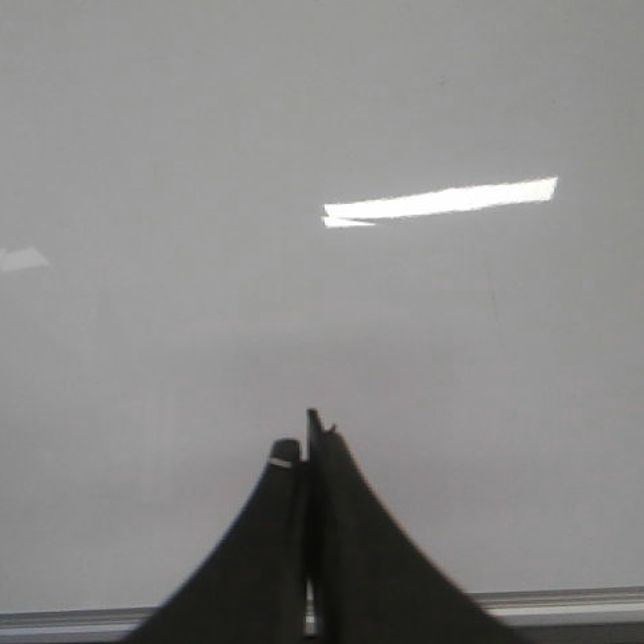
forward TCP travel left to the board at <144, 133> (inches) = 11
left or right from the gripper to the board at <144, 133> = left
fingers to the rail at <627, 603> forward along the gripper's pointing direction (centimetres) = 16
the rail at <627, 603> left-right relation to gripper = right
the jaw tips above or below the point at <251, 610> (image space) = above
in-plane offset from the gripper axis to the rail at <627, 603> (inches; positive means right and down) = (6, 7)
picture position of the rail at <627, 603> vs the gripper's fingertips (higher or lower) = lower
